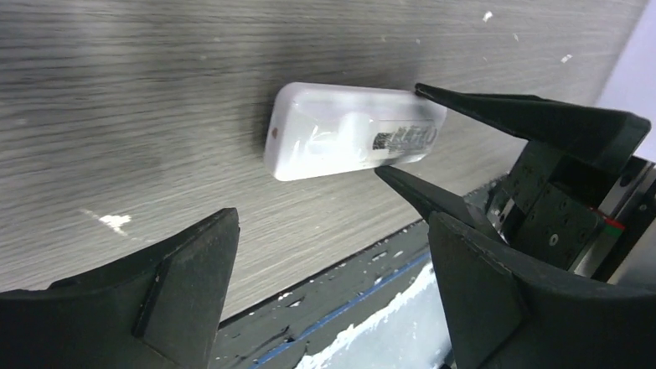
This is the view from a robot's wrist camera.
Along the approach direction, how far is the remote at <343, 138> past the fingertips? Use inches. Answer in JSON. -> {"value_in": 2.0}
